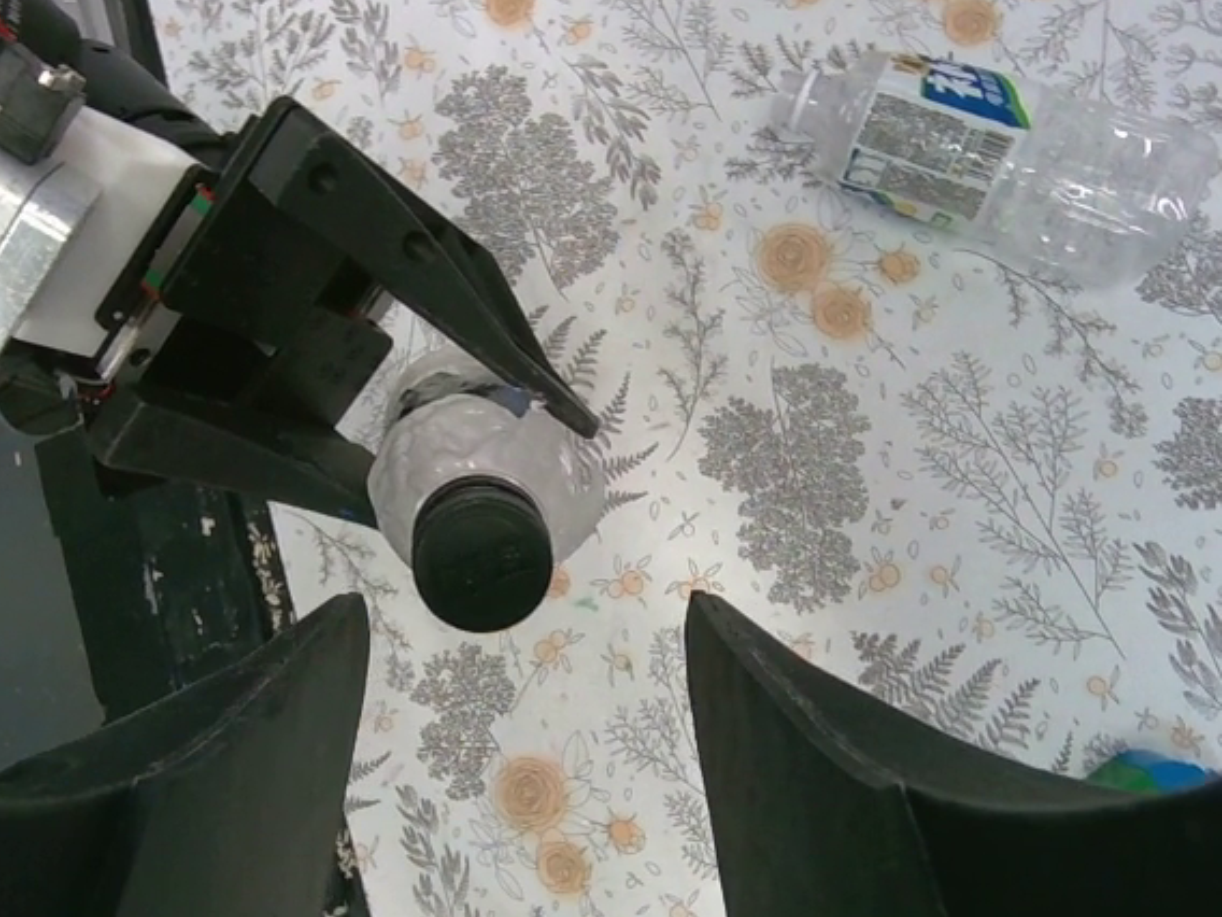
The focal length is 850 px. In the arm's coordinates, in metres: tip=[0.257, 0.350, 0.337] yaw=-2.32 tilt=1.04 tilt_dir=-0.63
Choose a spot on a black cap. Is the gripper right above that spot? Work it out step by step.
Black cap: pixel (482, 545)
Where the gripper would land: (654, 628)
Offset right in the image ≈ -0.014 m
Offset up in the image ≈ 0.014 m
Image right, in the arm's axes = (cos(yaw), sin(yaw)) = (cos(-2.32), sin(-2.32)) = (-0.681, -0.732)
Image up, in the arm's axes = (-sin(yaw), cos(yaw)) = (0.732, -0.681)
Move = offset right × image right + offset up × image up = -0.014 × (-0.681, -0.732) + 0.014 × (0.732, -0.681) = (0.020, 0.001) m
Target = tip + move = (0.257, 0.350) + (0.020, 0.001) = (0.277, 0.351) m
Distance to move = √(0.020² + 0.001²) = 0.02002 m
Lined up (within 0.02 m)? 0.02002 ≥ 0.02, so no
